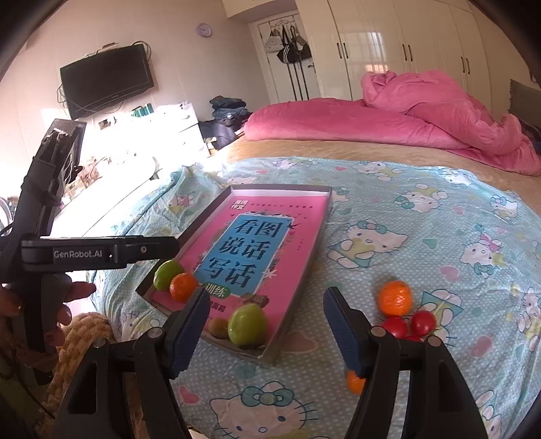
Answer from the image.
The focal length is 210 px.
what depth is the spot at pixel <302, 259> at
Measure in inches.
11.0 inches
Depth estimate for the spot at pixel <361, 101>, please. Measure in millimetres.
876 millimetres
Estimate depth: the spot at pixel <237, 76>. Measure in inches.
85.5 inches
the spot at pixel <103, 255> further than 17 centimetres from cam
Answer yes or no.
no
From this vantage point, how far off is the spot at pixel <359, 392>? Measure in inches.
5.3 inches
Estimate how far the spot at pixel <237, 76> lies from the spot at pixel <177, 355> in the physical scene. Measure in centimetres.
307.0 centimetres
